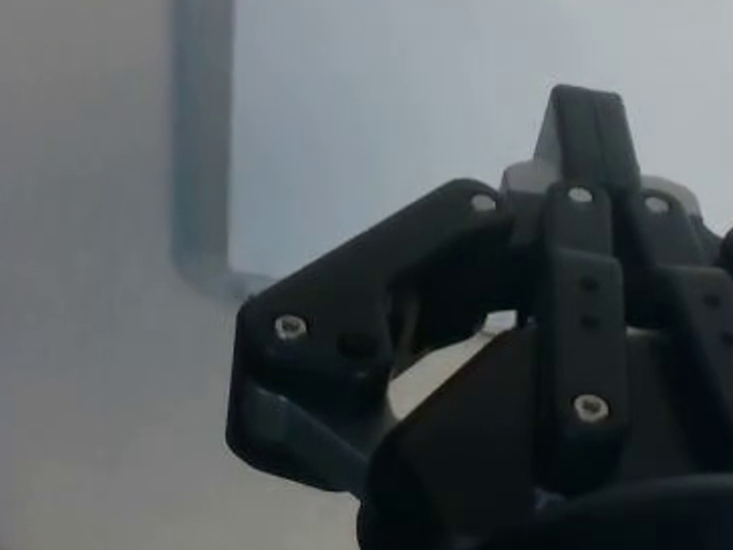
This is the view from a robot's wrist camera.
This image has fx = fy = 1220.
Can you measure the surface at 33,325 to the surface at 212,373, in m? 0.079 metres
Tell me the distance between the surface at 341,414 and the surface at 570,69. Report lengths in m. 0.292 metres
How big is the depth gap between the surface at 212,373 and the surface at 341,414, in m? 0.383 metres
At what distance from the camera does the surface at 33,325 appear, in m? 0.540 metres
